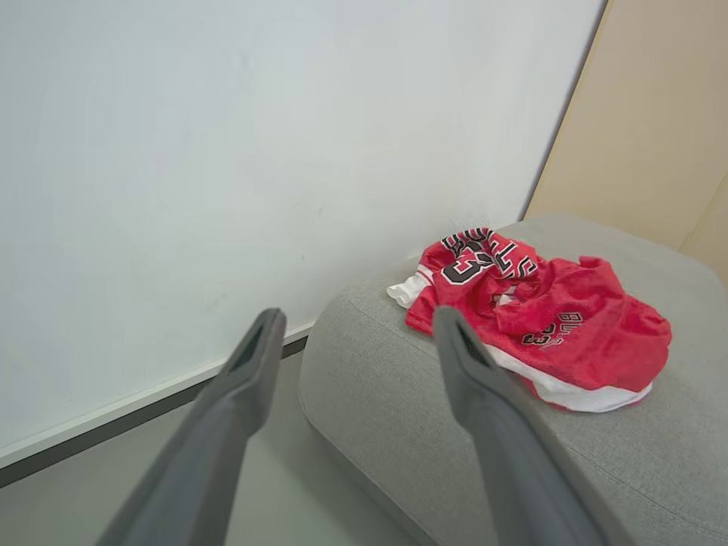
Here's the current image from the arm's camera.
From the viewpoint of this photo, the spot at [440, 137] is 97.2 cm away.
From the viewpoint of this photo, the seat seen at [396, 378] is 46.4 cm away.
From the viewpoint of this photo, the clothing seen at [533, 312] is 41.6 cm away.
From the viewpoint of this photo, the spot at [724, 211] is 124.5 cm away.
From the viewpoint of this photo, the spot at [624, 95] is 133.7 cm away.
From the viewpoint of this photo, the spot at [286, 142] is 63.2 cm away.
